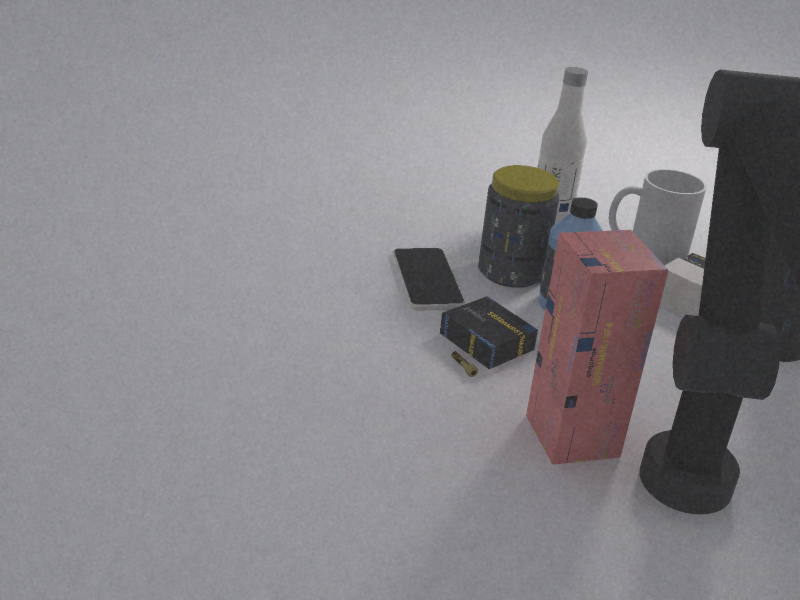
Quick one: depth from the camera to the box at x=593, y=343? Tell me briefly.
81.3 cm or so.
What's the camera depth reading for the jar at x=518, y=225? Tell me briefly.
About 111.6 cm from the camera.
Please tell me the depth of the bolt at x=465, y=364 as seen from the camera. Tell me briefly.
Estimated at 99.9 cm.
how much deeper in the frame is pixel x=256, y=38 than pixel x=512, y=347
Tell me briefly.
99.3 cm.
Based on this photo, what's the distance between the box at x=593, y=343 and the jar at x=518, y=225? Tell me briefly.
Roughly 33.0 cm in a straight line.
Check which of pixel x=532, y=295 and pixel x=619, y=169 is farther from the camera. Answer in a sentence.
I'd go with pixel x=619, y=169.
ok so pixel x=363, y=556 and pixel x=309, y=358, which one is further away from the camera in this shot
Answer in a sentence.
The more distant is pixel x=309, y=358.
